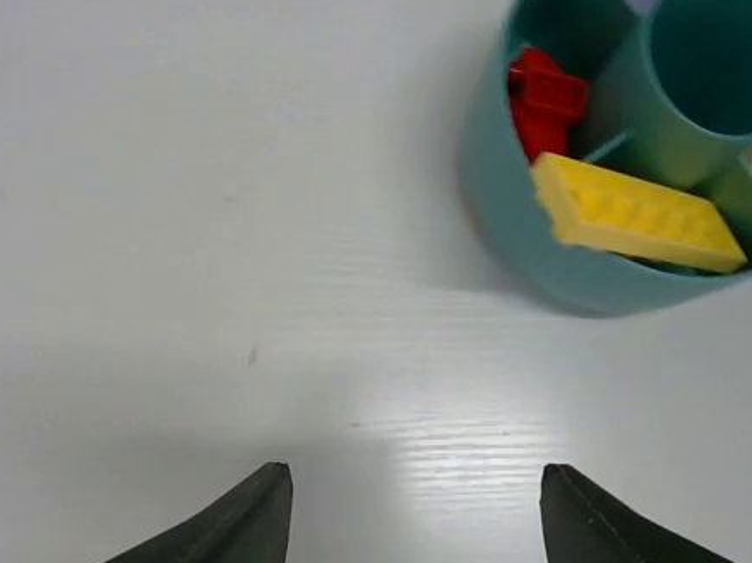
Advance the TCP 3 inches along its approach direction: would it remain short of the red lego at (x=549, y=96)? Yes.
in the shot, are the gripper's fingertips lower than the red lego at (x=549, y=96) Yes.
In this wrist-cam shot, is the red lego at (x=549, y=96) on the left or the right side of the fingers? Right.
